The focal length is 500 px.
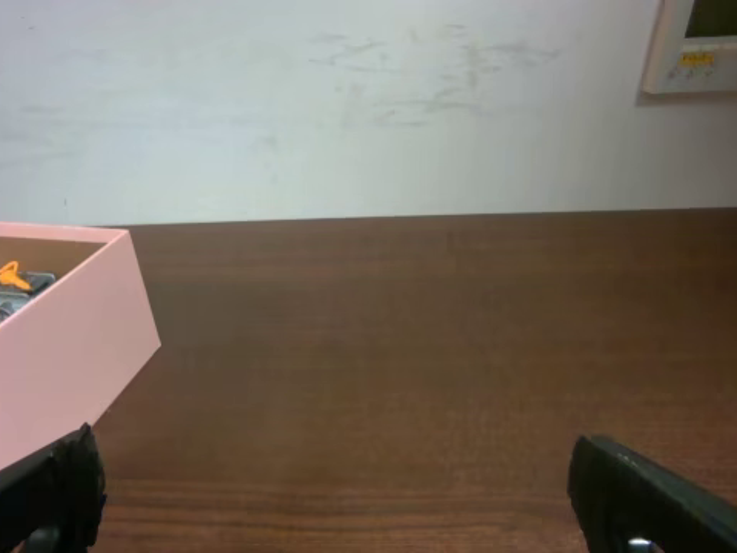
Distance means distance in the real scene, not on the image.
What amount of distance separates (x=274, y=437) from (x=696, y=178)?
1.900ft

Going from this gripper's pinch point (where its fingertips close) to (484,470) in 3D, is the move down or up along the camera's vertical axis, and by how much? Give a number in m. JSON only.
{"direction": "down", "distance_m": 0.079}

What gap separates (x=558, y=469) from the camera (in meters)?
0.30

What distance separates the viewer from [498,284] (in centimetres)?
48.0

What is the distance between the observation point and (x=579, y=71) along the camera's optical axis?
0.54 m

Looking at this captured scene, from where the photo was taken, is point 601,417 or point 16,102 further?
point 16,102

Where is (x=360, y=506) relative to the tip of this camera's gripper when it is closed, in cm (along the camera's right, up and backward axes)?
(0.1, -9.1, -17.7)

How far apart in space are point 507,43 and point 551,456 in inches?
16.42

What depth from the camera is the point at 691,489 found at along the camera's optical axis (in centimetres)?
7.2

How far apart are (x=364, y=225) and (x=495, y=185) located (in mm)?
163

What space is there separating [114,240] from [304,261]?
0.715ft

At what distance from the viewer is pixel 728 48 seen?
526mm

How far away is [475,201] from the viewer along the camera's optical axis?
61.5 centimetres

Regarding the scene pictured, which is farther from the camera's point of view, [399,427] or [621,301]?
[621,301]

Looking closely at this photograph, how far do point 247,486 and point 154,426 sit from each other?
3.33 inches

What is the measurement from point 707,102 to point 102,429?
2.188 ft

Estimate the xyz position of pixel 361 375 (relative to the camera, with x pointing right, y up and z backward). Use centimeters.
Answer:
(-0.5, -7.2, -36.6)

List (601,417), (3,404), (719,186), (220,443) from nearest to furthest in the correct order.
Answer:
(3,404), (220,443), (601,417), (719,186)

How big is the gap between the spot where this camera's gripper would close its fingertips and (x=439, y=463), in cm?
22.2

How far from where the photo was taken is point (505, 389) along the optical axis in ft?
1.16

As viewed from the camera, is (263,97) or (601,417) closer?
(601,417)

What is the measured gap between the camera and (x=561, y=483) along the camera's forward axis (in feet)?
0.94

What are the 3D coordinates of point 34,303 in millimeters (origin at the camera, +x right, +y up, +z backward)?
(-185, -15, -265)

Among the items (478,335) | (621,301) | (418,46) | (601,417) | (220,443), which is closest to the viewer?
(220,443)

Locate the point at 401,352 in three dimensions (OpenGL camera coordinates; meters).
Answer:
(0.025, -0.059, -0.390)

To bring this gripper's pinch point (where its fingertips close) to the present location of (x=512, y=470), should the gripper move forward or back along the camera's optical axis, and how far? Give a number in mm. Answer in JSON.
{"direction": "forward", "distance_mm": 199}

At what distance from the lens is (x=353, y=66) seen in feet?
1.75
